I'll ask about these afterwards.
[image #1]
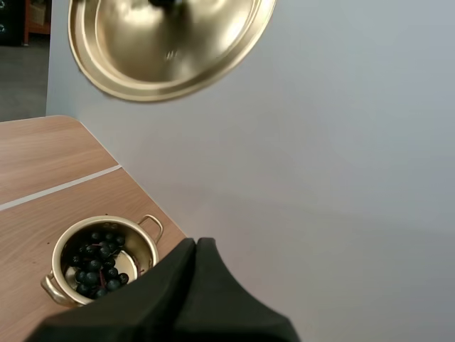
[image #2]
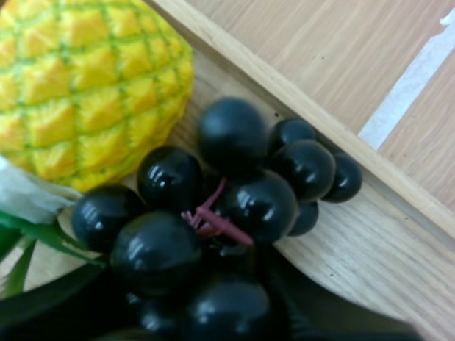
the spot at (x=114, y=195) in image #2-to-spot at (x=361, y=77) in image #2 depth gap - 5.1cm
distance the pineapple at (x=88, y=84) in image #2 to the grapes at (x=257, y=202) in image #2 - 5.7cm
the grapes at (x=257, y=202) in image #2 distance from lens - 7.8cm
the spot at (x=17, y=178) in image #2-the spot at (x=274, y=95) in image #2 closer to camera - the spot at (x=17, y=178) in image #2
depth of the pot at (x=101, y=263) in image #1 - 46.7cm
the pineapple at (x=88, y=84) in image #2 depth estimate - 7.8cm
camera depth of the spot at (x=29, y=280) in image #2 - 12.8cm
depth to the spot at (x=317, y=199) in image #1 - 43.6cm
